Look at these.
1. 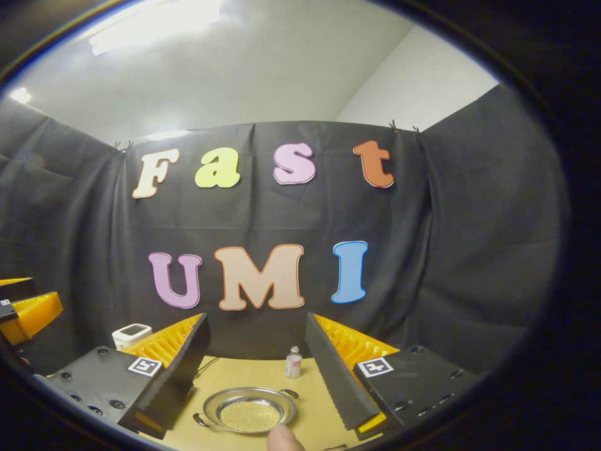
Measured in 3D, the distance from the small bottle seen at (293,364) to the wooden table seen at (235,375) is 26 cm.
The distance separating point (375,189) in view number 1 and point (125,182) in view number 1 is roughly 124 cm.
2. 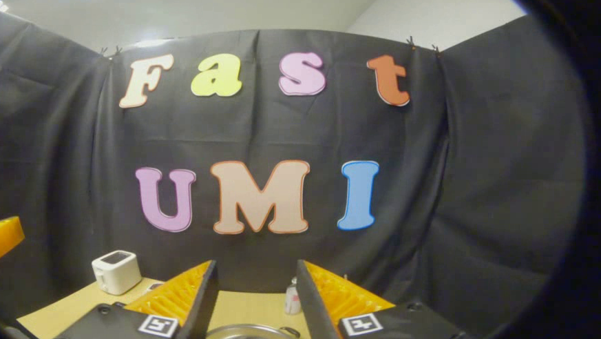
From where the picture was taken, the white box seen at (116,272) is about 52 cm away.
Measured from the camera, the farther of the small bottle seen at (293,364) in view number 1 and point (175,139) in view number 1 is point (175,139) in view number 1.
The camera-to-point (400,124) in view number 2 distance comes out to 89 cm.
